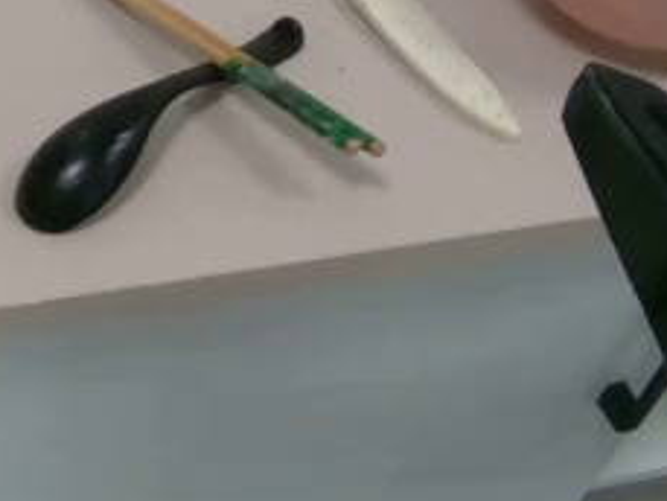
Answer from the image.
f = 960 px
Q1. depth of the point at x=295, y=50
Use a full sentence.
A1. Relative to the camera, the point at x=295, y=50 sits at a depth of 0.442 meters.

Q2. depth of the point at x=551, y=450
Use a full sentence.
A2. Relative to the camera, the point at x=551, y=450 sits at a depth of 0.617 meters.

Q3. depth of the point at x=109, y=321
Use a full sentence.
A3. Relative to the camera, the point at x=109, y=321 sits at a depth of 0.347 meters.

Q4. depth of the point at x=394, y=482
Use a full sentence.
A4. Relative to the camera, the point at x=394, y=482 sits at a depth of 0.585 meters.

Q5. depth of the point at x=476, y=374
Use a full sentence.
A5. Relative to the camera, the point at x=476, y=374 sits at a depth of 0.505 meters.

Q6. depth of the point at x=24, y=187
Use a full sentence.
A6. Relative to the camera, the point at x=24, y=187 sits at a depth of 0.347 meters.

